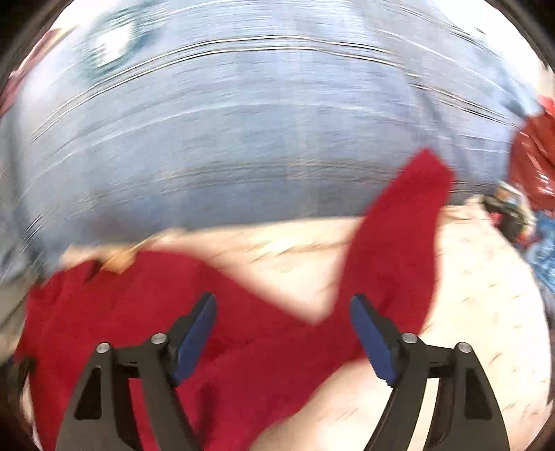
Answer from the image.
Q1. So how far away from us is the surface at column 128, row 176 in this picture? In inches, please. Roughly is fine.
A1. 8 in.

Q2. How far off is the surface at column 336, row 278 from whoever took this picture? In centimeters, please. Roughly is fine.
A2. 21 cm.

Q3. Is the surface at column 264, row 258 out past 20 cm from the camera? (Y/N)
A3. Y.

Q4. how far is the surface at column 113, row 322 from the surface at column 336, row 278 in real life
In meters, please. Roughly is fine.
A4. 0.25 m.

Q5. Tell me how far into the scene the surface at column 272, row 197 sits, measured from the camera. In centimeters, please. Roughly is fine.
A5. 26 cm.

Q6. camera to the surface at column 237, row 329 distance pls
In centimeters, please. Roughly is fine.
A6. 16 cm.

